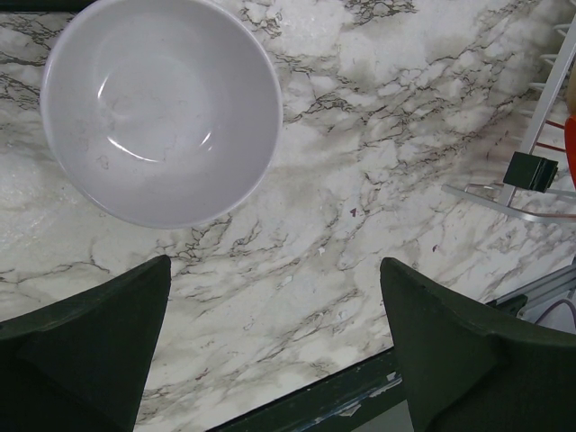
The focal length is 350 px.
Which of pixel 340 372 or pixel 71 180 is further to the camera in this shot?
pixel 340 372

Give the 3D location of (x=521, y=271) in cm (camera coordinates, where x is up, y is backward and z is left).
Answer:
(-8.5, -58.1, -38.3)

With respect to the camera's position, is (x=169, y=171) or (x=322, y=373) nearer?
(x=169, y=171)

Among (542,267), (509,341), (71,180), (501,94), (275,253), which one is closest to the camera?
(509,341)

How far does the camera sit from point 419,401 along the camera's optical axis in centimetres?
10.5

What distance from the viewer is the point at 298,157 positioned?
27.2 centimetres

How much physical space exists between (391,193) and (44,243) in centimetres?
28.2

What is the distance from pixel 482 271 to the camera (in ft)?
1.666

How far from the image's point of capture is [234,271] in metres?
0.284

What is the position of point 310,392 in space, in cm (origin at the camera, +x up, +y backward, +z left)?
(-20.0, -40.6, -2.2)

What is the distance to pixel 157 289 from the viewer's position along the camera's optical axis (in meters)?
0.133

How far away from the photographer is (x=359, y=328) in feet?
1.335

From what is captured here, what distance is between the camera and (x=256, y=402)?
0.366 m

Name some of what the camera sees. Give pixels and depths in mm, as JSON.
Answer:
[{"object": "white bowl", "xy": [163, 108], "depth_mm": 206}]

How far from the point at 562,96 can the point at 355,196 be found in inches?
12.64

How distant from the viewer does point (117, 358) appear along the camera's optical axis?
4.05 inches

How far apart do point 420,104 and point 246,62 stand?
0.632ft

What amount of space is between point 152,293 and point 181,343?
0.585ft
